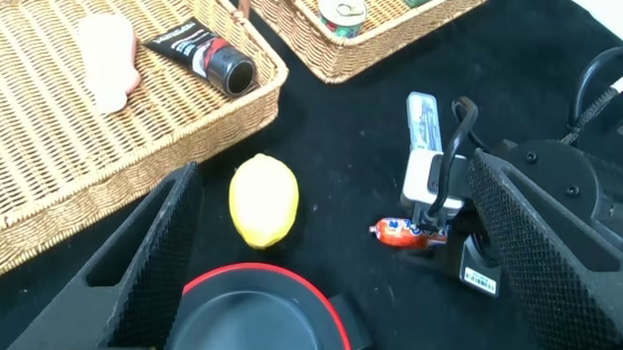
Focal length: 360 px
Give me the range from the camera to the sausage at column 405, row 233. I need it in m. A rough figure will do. Around 0.36 m.
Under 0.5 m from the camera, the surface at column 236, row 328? yes
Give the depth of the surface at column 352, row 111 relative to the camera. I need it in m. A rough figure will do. Looks like 0.45 m.
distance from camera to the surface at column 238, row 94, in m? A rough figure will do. That's 0.40 m.
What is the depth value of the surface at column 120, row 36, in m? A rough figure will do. It's roughly 0.38 m from the lens.
